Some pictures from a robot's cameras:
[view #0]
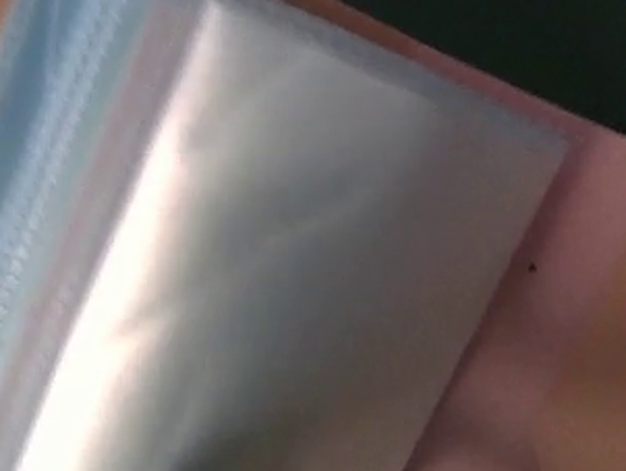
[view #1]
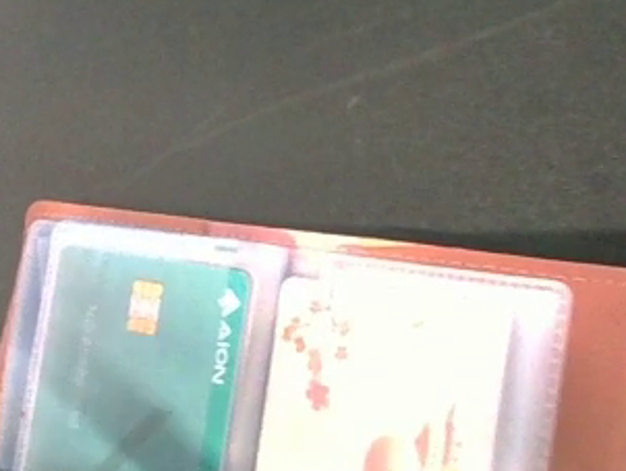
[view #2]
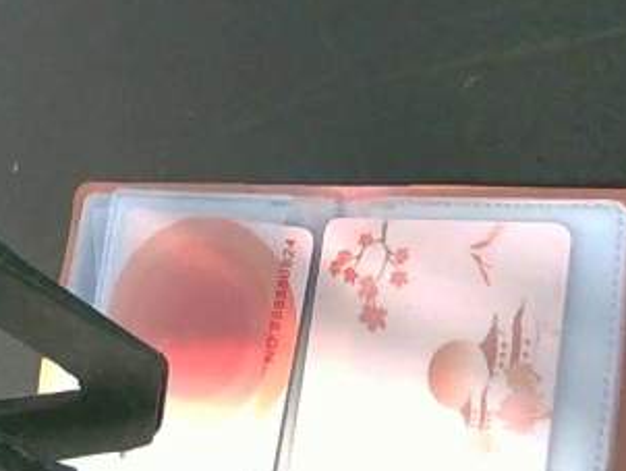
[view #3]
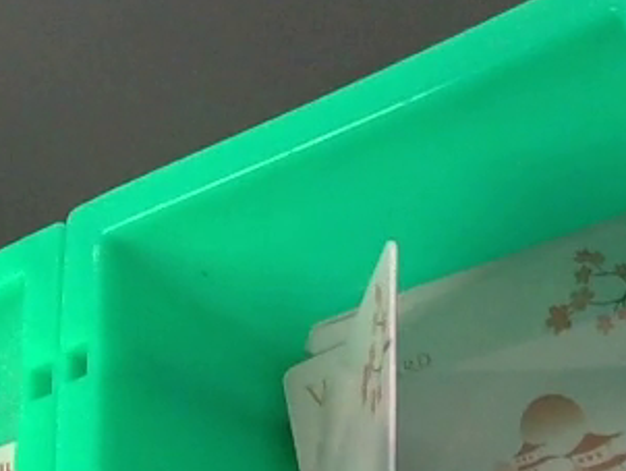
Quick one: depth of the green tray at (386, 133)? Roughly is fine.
140 millimetres
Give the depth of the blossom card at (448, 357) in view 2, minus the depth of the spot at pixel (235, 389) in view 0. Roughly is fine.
56 millimetres
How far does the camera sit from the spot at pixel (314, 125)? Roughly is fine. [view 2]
192 millimetres
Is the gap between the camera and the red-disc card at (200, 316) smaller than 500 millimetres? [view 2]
yes
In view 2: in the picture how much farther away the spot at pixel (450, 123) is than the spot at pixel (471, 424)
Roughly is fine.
25 millimetres
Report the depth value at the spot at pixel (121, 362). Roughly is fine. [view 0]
93 millimetres
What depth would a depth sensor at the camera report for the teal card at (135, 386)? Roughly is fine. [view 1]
169 millimetres
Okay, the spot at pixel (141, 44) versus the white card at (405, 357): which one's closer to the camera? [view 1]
the white card at (405, 357)
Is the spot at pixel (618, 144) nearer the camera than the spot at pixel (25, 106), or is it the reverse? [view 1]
the spot at pixel (618, 144)
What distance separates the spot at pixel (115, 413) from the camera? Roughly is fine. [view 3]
140 millimetres
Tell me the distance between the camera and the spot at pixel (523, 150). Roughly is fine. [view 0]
104 millimetres
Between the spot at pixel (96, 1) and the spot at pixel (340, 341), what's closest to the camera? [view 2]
the spot at pixel (340, 341)
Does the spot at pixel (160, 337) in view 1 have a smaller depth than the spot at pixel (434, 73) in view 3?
no
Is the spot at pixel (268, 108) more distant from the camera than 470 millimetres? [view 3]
no
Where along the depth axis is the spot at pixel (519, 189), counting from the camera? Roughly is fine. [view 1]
141 millimetres
